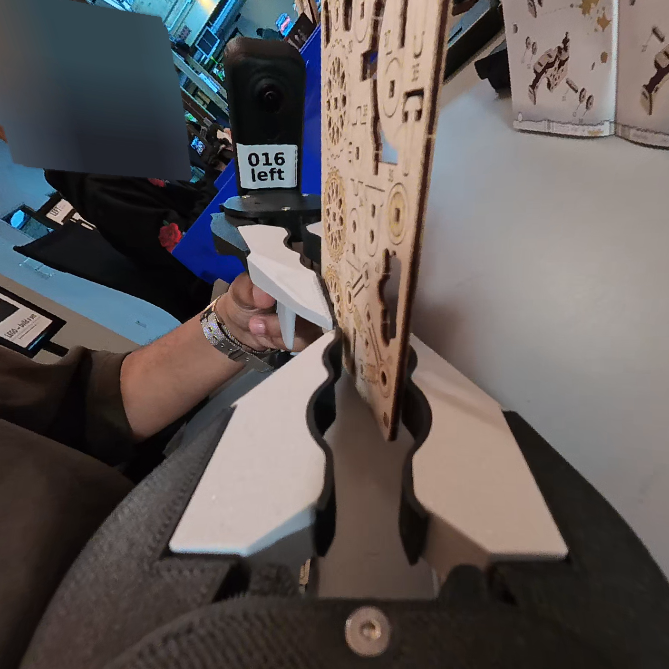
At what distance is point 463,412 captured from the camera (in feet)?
0.29

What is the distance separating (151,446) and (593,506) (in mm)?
478

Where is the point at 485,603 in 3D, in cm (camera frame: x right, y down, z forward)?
(2.1, 3.8, 4.9)

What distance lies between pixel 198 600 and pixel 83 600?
1.7 centimetres

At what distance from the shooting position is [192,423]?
1.438ft

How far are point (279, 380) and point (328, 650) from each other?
6.7 cm

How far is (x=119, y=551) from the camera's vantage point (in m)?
0.06

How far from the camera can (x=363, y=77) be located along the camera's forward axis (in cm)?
10.8

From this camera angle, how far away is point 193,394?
399 millimetres

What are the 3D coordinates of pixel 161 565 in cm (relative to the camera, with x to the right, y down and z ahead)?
(-2.7, 3.7, 6.1)

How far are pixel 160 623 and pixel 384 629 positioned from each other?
0.104ft

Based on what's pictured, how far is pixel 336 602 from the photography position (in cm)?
5.0

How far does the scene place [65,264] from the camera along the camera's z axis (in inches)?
46.97

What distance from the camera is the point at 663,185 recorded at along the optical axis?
0.16m

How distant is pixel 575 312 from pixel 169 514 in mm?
162

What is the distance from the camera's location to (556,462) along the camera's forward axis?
7.3 centimetres

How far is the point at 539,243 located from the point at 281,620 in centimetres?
20.0

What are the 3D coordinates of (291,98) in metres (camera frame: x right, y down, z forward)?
(-0.023, -0.137, 0.245)
